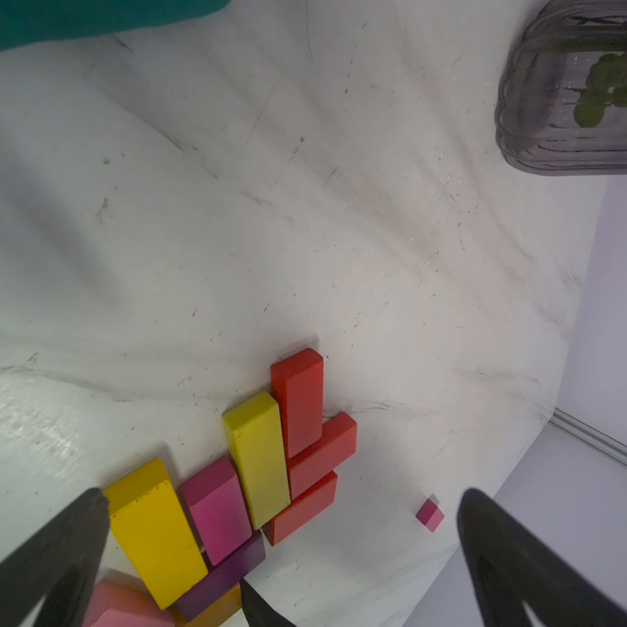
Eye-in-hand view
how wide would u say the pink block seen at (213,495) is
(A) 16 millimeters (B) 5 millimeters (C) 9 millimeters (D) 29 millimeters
(D)
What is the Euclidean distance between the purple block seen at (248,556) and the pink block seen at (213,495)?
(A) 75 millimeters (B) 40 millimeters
(A)
